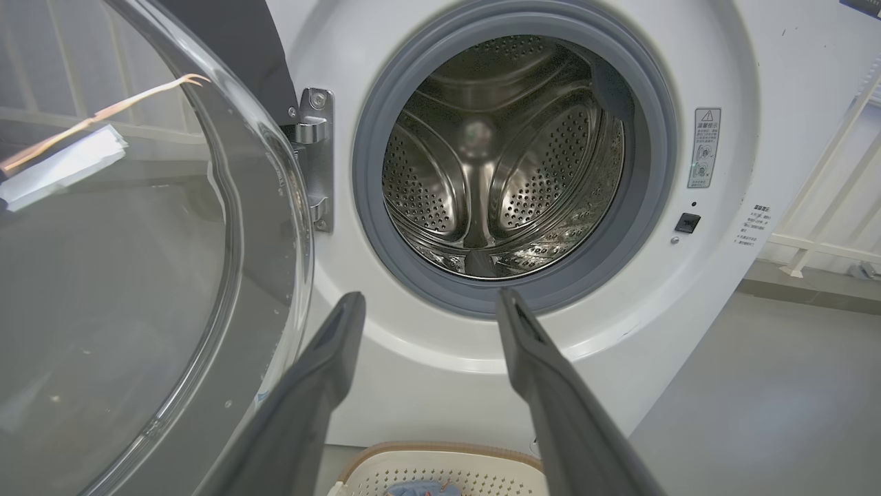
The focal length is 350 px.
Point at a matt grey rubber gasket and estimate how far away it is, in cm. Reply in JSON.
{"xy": [484, 19], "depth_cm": 27.6}
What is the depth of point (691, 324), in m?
0.42
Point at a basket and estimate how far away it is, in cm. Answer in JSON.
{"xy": [487, 470], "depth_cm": 45.1}
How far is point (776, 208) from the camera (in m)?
0.34
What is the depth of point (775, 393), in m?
0.80
